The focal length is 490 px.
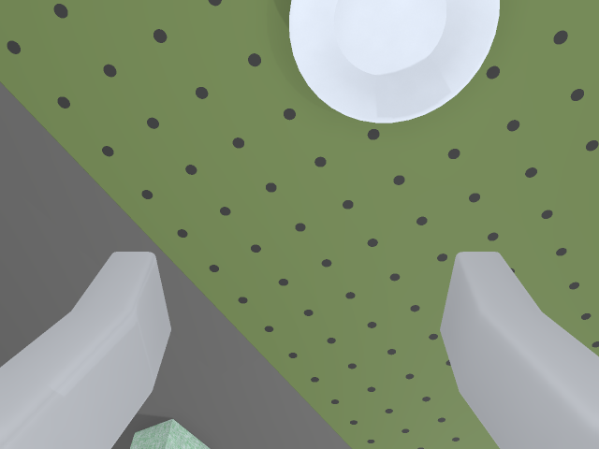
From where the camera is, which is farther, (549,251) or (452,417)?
(452,417)

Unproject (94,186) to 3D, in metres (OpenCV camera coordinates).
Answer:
(-0.563, -0.104, 1.360)

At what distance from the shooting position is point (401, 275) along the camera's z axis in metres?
0.51

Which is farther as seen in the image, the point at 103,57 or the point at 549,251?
the point at 549,251

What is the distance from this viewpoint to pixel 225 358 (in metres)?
1.77

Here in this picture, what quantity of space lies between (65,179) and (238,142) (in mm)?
1096

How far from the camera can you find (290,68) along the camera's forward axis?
385 mm

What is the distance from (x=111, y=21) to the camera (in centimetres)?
36.7

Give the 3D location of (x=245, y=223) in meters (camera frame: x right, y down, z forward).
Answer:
(-0.051, -0.001, 0.471)

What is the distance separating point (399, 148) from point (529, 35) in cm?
12.7

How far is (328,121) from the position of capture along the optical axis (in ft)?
1.34

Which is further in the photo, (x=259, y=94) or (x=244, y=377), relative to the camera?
(x=244, y=377)

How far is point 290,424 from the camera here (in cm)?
199.0

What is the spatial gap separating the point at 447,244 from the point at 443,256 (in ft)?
0.05

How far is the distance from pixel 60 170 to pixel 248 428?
1.27 meters

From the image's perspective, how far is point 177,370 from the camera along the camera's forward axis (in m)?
1.81

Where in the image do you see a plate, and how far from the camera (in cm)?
(390, 52), 37.3 cm

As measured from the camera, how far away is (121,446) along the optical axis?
211.0 cm
